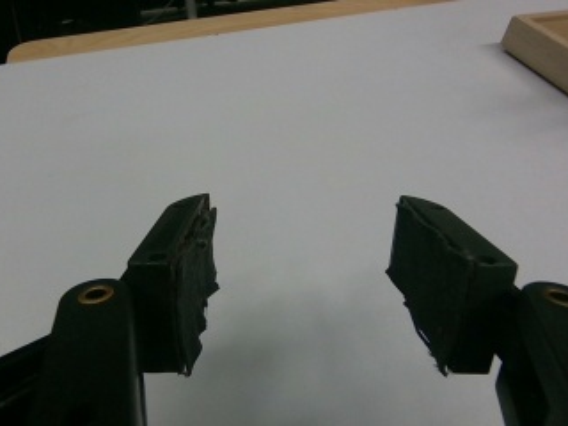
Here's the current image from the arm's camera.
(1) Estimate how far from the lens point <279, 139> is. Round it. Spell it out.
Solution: Twenty-six centimetres.
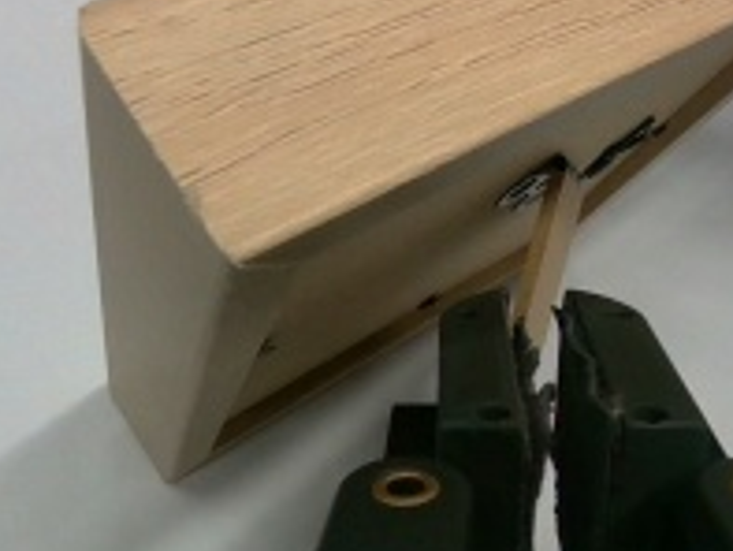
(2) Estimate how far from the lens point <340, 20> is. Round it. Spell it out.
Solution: Eight centimetres.
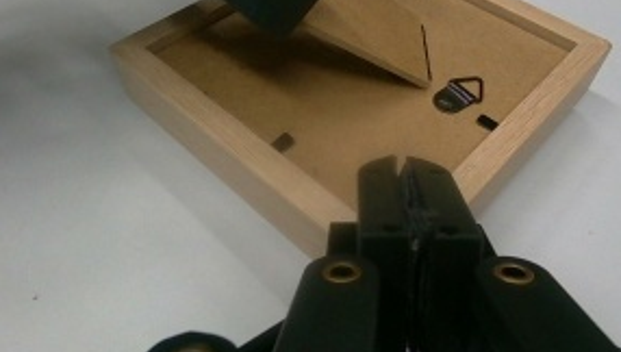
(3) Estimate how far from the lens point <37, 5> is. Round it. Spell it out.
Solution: Twenty-three centimetres.
